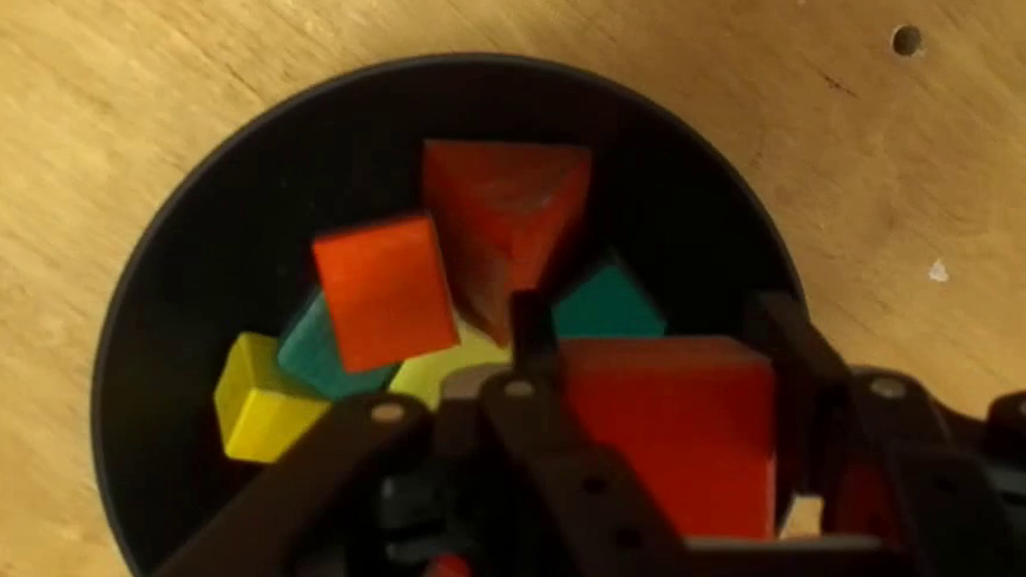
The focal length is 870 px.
### 18 millimetres of clearance, enough for the block? (yes/no)
no

### Please tell me whether the block or the held red block is farther from the camera.
the block

### How long would a straight line from the held red block @ (676, 438) to the block @ (385, 295) be? A rough figure will do. Say it as you would aloud.
eighty-one millimetres

